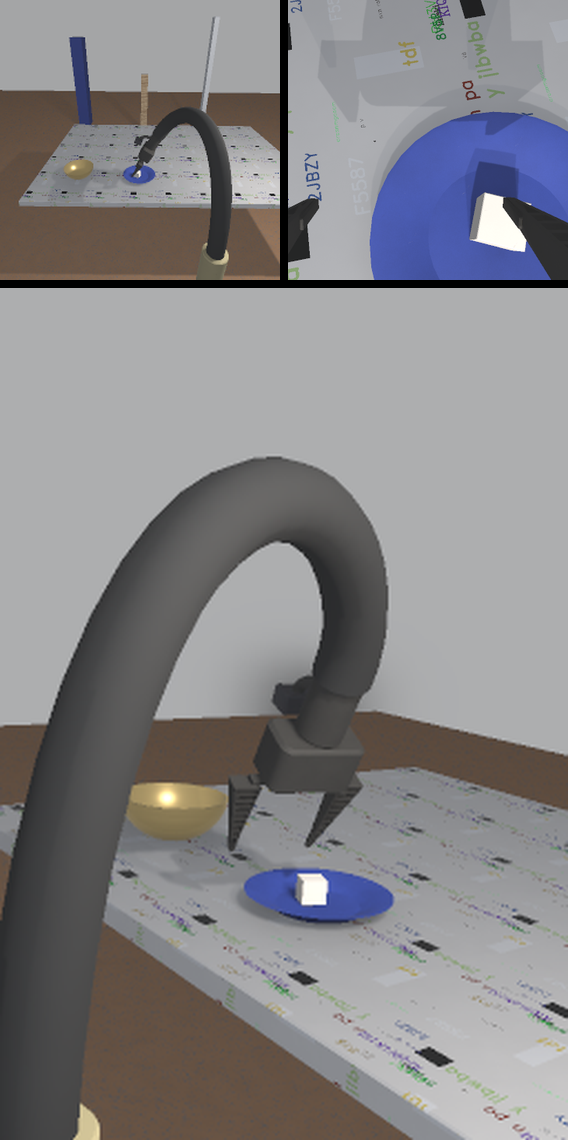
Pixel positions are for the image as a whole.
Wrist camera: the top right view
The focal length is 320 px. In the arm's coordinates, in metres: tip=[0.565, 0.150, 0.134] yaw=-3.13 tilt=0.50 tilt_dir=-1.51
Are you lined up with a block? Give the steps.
Block: pixel (496, 225)
Where the gripper would land: (412, 212)
Offset right in the image ≈ 0.050 m
Offset up in the image ≈ -0.010 m
Image right, in the arm's axes = (cos(yaw), sin(yaw)) = (cos(-3.13), sin(-3.13)) = (-1.000, -0.012)
Image up, in the arm's axes = (-sin(yaw), cos(yaw)) = (0.012, -1.000)
Move = offset right × image right + offset up × image up = 0.050 × (-1.000, -0.012) + (-0.010) × (0.012, -1.000) = (-0.050, 0.009) m
Target = tip + move = (0.565, 0.150) + (-0.050, 0.009) = (0.515, 0.159) m
Distance to move = √((-0.050)² + 0.009²) = 0.051 m
Lined up (within 0.02 m)? 0.051 ≥ 0.02, so no
